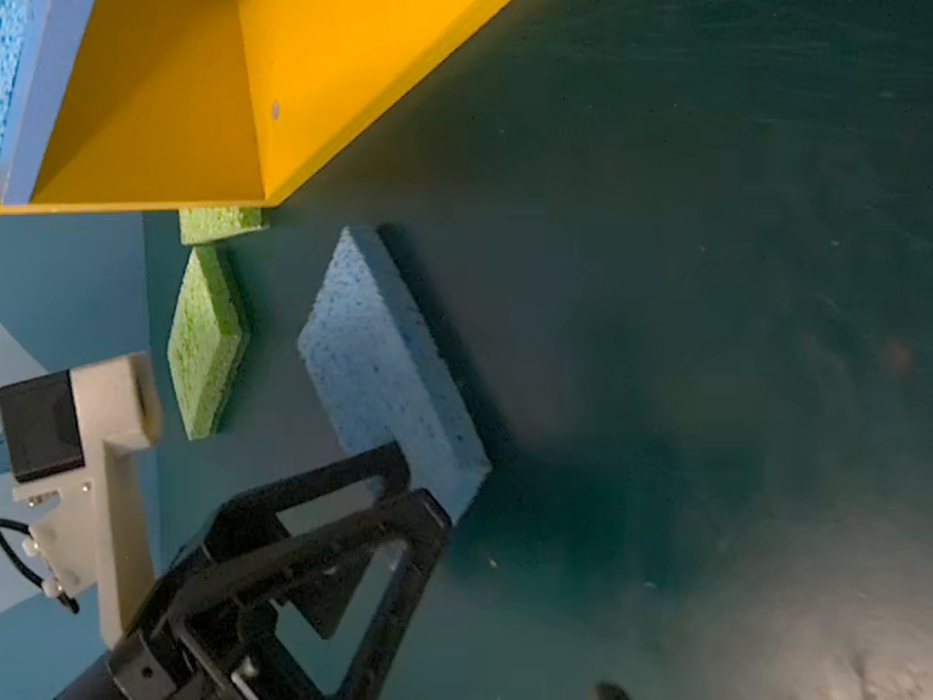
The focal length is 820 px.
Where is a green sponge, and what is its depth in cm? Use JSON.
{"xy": [209, 315], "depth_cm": 51.5}
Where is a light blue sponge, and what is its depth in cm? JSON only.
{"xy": [379, 371], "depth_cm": 34.1}
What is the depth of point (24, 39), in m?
0.27
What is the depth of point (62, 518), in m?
0.26
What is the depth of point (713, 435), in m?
0.22
